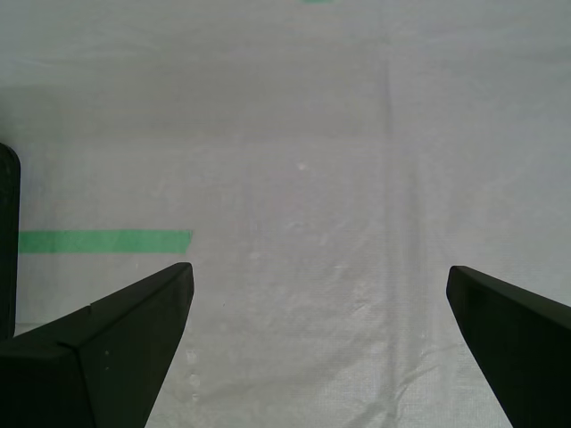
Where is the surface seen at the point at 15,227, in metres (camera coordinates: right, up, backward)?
(-0.233, -0.011, -0.286)

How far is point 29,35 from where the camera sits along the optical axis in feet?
0.964

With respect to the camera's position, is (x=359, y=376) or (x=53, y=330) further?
(x=359, y=376)

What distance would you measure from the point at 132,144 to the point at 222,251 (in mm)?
119

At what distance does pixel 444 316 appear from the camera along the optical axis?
0.284 metres

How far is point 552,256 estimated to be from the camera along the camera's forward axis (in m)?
0.280

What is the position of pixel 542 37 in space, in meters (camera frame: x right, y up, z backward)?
(0.210, 0.148, -0.285)

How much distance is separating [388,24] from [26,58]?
0.312m

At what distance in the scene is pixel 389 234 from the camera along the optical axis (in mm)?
282

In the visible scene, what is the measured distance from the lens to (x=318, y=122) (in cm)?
28.7

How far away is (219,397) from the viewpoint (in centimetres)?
27.8

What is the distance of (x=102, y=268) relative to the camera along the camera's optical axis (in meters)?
0.285

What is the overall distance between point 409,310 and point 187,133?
23.7cm

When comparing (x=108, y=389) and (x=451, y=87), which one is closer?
(x=108, y=389)

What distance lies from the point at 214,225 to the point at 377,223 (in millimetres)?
135

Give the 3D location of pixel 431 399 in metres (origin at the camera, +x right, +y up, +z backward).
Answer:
(0.113, -0.150, -0.276)

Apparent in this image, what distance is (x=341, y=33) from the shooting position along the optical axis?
0.948 ft

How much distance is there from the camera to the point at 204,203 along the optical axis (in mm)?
286

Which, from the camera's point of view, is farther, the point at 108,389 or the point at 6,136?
the point at 6,136

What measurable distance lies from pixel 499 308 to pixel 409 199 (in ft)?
0.681
